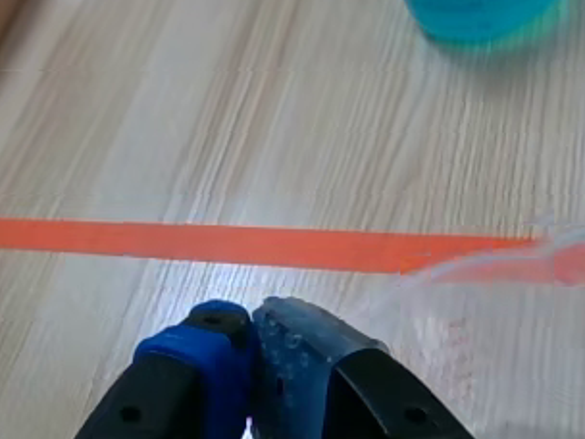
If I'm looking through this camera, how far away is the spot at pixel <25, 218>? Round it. 16 inches
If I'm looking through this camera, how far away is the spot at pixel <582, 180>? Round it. 13 inches
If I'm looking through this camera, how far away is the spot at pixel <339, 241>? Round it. 13 inches
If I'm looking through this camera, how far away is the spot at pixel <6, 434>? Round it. 13 inches
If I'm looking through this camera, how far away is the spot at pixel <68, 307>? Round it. 14 inches
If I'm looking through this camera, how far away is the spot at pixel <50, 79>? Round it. 19 inches
